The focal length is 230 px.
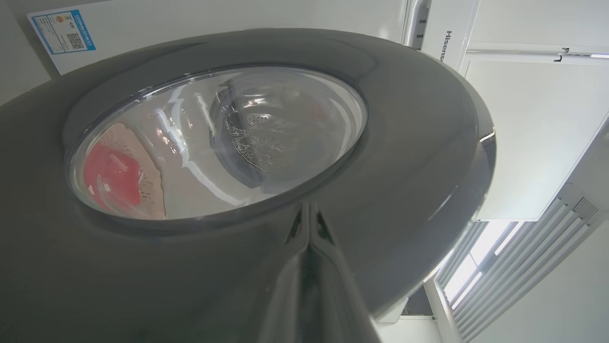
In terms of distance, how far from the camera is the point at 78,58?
1.317ft
